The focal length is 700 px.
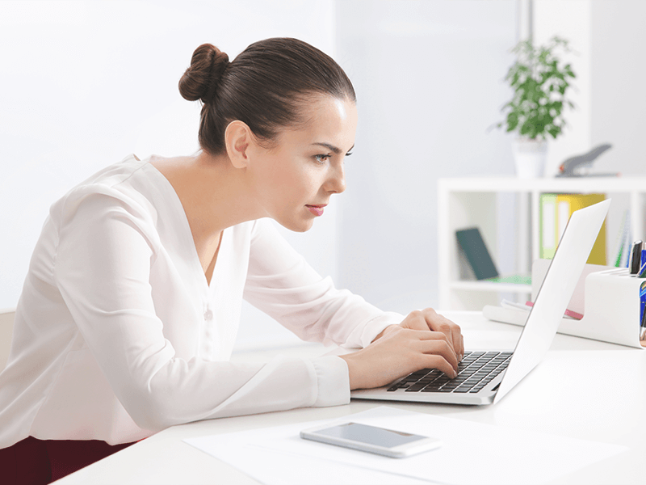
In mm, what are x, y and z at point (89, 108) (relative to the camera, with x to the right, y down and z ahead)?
(-982, -562, 2954)

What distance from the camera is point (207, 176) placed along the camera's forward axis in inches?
50.3

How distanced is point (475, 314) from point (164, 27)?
2196 mm

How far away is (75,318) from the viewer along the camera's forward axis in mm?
1021

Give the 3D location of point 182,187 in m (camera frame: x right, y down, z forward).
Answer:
(-0.25, -0.10, 1.25)

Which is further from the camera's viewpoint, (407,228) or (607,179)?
(407,228)

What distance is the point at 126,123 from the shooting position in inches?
121

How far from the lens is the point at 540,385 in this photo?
1035 millimetres

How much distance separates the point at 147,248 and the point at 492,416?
555mm

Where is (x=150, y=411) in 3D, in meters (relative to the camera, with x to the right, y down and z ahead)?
(-0.22, 0.22, 0.91)

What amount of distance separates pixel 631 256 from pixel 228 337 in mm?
807

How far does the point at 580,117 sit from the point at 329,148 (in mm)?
2763

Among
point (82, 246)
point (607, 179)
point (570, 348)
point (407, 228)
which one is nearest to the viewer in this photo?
point (82, 246)

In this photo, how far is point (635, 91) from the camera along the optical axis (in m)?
3.49

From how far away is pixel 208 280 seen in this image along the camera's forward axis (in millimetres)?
1336

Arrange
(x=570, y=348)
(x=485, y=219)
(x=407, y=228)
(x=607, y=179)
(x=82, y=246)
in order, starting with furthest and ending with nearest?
1. (x=407, y=228)
2. (x=485, y=219)
3. (x=607, y=179)
4. (x=570, y=348)
5. (x=82, y=246)

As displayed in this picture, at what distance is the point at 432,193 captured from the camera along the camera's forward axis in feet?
13.2

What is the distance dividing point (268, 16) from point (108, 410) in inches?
108

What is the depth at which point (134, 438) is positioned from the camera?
1154 millimetres

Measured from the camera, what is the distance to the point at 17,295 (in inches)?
112

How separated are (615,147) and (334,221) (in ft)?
4.96

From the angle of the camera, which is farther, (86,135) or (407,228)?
(407,228)

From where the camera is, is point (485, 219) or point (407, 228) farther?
point (407, 228)
